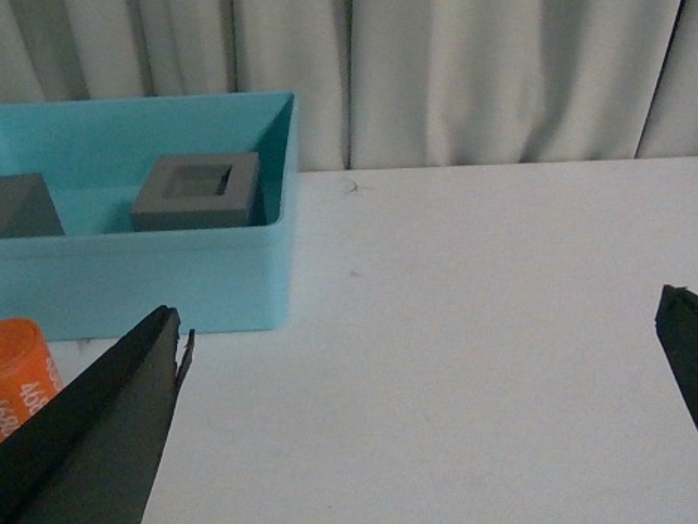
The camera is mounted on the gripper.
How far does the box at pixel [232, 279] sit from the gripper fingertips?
I'd put it at 32.9 cm.
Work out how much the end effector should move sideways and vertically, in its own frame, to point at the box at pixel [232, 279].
Move 8.9 cm to the left and 19.8 cm down.
